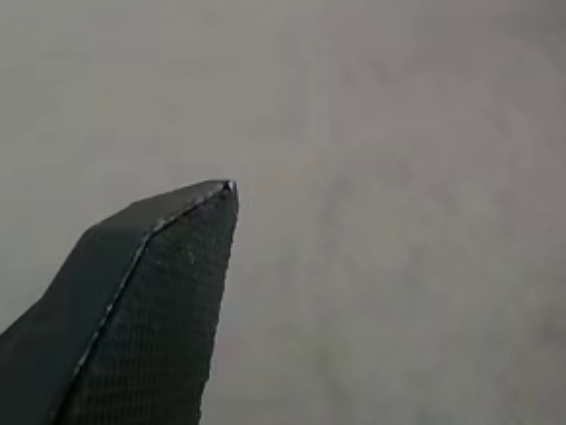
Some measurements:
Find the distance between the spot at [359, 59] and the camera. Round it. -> ~15cm
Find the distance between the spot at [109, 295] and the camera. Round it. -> ~7cm
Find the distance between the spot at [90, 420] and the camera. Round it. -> ~7cm
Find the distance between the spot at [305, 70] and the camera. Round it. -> ~15cm
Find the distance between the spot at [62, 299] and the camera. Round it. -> ~7cm
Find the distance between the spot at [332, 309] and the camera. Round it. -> ~12cm
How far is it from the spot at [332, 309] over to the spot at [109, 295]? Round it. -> ~6cm
